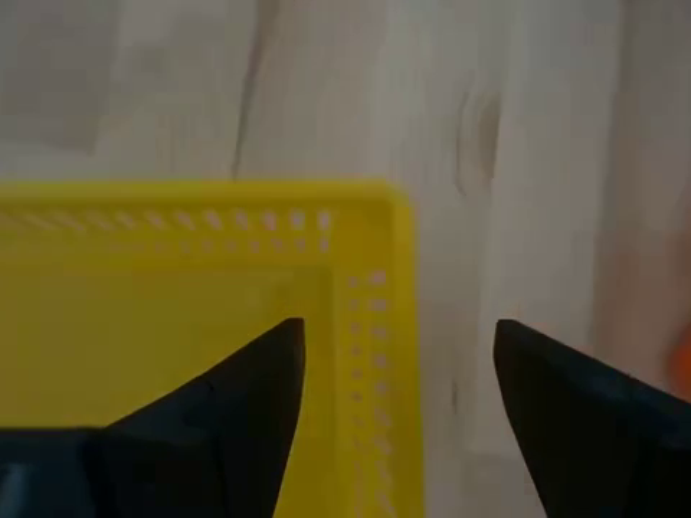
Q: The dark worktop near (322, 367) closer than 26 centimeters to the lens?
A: I can't find the dark worktop in this picture.
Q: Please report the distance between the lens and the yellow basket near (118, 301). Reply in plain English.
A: The distance from the camera to the yellow basket near (118, 301) comes out to 15.6 centimeters.
